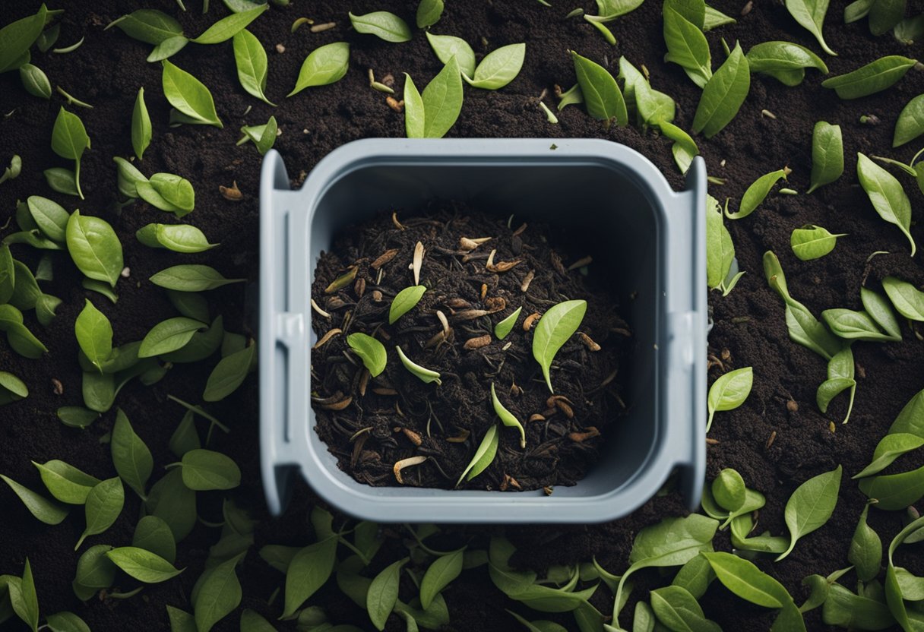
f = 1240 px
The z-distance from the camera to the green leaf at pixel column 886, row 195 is 30.1 inches.
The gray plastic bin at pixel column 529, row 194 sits 29.0 inches from the camera.
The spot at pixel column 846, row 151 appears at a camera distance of 30.6 inches.
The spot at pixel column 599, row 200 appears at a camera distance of 28.9 inches.
